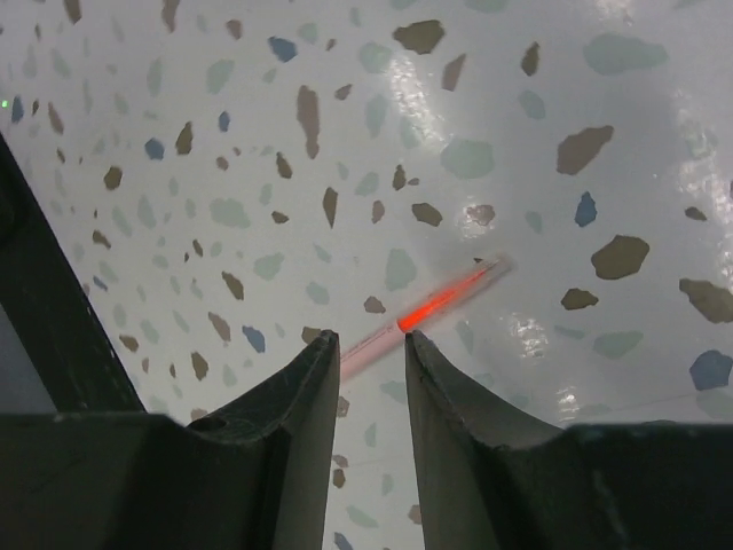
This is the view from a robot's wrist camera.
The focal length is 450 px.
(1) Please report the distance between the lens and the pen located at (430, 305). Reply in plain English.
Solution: Around 0.199 m.
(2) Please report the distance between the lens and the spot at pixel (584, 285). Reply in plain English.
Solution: Around 0.167 m.
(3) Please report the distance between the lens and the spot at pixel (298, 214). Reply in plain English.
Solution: Around 0.219 m.
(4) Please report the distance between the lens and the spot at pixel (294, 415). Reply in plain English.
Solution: Around 0.076 m.
